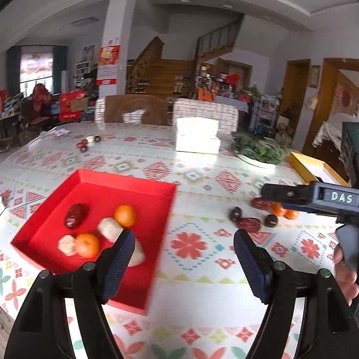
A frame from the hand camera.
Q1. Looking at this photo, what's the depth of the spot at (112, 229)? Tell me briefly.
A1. 8.9 inches from the camera.

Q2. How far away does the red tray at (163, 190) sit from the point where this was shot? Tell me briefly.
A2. Around 13.0 inches.

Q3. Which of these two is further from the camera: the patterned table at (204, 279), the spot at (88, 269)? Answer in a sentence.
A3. It would be the patterned table at (204, 279).

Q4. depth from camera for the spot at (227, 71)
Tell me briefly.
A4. About 153.6 inches.

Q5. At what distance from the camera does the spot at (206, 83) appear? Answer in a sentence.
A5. That's 102.2 inches.

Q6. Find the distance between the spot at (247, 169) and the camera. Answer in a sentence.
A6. The camera is 19.3 inches from the spot at (247, 169).

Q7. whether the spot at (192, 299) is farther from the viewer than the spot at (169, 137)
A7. nope

